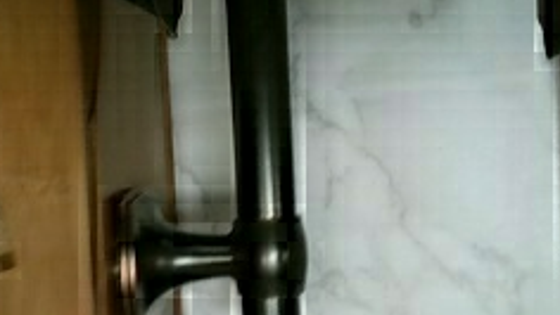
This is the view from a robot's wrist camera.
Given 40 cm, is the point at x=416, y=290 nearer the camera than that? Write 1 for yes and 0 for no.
1
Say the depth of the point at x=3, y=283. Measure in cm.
21.5 cm
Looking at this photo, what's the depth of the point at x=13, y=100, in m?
0.214 m
